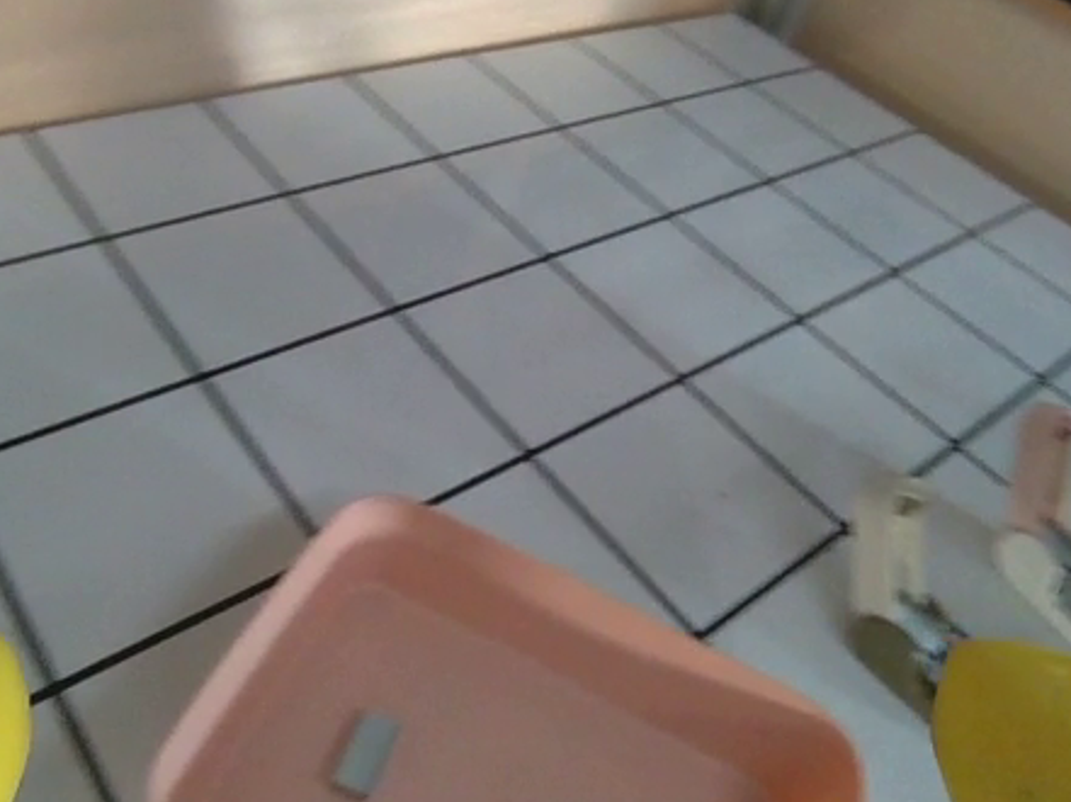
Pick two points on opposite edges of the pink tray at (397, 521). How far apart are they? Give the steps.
True size ≈ 18.7 cm
Edge pixels: (190, 706), (814, 706)
Apparent size = 814 − 190 = 624 px
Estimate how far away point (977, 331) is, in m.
0.55
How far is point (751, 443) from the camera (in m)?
0.44
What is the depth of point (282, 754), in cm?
29.3
